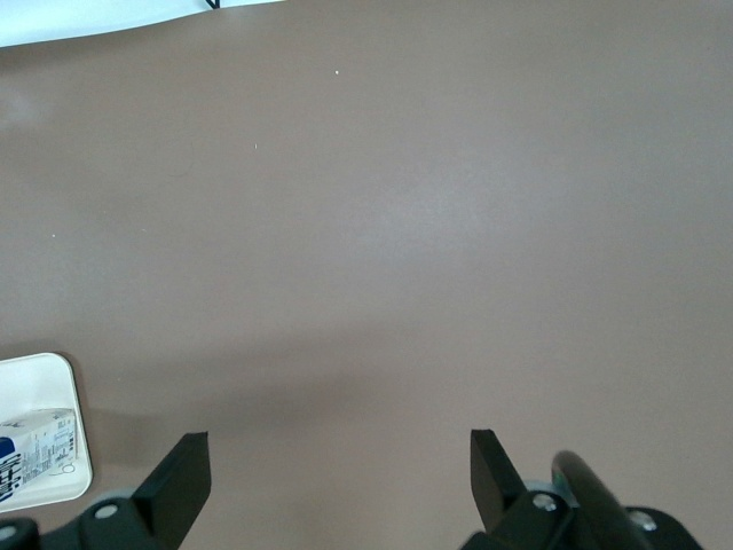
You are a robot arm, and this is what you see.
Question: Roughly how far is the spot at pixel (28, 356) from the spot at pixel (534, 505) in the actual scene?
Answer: Approximately 769 millimetres

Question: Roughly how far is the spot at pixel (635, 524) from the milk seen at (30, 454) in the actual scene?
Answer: Approximately 696 millimetres

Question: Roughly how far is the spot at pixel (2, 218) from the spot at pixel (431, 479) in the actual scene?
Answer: Approximately 737 millimetres

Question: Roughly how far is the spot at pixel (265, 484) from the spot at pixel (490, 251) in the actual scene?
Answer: Approximately 473 millimetres

